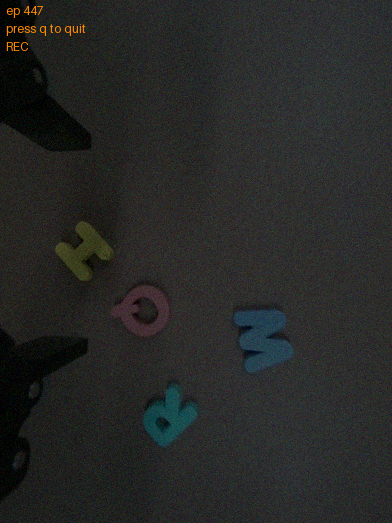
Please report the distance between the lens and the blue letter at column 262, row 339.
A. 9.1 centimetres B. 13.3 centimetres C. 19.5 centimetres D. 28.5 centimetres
C. 19.5 centimetres
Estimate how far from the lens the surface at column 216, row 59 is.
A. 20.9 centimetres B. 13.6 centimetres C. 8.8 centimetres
A. 20.9 centimetres
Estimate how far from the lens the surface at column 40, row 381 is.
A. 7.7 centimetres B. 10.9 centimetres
B. 10.9 centimetres
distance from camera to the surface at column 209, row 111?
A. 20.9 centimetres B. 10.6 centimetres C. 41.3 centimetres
A. 20.9 centimetres
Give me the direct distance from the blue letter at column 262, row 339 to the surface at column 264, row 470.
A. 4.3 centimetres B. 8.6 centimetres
B. 8.6 centimetres
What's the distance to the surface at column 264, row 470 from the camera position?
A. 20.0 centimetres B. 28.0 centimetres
A. 20.0 centimetres
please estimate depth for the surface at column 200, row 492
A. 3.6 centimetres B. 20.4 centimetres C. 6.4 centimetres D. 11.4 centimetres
B. 20.4 centimetres
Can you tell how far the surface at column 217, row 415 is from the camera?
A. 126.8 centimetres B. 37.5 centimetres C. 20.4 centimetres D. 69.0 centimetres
C. 20.4 centimetres
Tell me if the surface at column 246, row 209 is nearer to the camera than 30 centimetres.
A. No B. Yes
B. Yes
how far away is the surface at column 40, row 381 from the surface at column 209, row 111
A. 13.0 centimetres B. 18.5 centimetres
B. 18.5 centimetres
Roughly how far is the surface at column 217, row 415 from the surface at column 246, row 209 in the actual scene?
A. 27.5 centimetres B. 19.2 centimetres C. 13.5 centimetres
C. 13.5 centimetres
